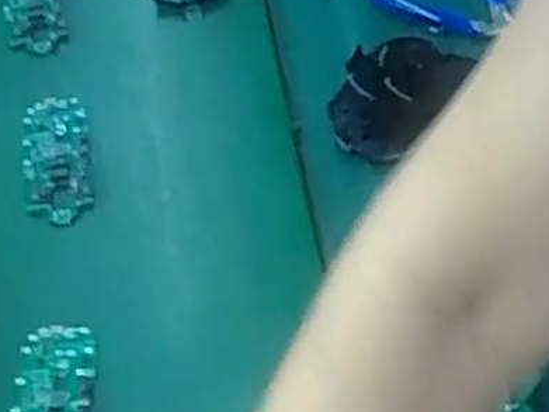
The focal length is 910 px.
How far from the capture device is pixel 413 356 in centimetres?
32.0

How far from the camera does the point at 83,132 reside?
0.627m

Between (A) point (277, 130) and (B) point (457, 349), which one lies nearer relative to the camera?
(B) point (457, 349)

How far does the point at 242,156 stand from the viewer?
0.647m

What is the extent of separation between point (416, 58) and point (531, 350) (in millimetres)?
314

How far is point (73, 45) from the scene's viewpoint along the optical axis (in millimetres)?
670

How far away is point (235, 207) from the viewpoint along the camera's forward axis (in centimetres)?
64.1

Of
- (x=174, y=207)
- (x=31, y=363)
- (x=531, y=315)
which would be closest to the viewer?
(x=531, y=315)

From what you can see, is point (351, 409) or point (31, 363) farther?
point (31, 363)

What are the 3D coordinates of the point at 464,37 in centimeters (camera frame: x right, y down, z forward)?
(13.8, -12.2, 65.0)

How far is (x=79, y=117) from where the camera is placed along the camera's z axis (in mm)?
635

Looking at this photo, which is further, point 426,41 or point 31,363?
point 426,41

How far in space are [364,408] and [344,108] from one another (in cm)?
33.3

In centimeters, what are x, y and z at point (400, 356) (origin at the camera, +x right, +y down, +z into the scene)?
(4.4, 5.2, 32.1)

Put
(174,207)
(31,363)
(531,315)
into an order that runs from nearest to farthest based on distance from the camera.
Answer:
(531,315), (31,363), (174,207)

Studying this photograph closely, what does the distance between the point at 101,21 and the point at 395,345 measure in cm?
43.7

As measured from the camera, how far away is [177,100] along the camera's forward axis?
25.87 inches

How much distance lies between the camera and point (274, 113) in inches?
26.11

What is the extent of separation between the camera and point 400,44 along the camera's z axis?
64.7cm

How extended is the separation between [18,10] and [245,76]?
18.4 cm

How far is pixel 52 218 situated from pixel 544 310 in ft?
1.239

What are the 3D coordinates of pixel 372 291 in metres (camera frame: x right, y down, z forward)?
(0.034, 0.030, 0.319)
